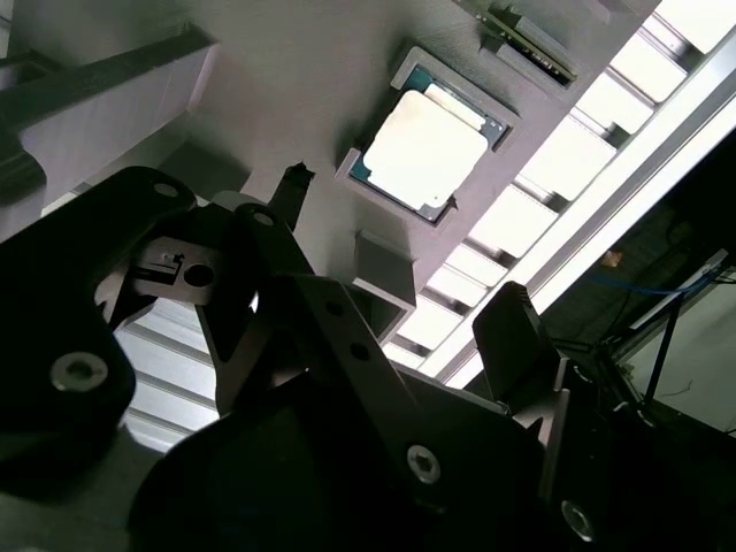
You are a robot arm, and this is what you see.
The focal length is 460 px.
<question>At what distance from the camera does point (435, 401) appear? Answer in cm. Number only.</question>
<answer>8.8</answer>
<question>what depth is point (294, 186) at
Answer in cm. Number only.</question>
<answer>13.8</answer>
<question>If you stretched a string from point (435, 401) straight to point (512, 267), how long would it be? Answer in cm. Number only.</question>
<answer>18.0</answer>
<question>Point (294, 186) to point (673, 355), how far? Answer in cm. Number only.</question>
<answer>141.2</answer>
